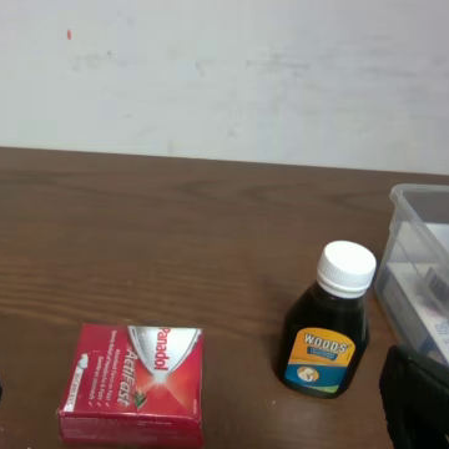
Using clock directions with 12 straight ahead, is the red box at [131, 404] nearer 9 o'clock or 3 o'clock for someone behind the camera facing the same way? Return JSON. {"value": "9 o'clock"}
I want a half-size crop that excludes the white cap at [347, 263]. Which half do I discard, left or right? Return JSON. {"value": "right"}
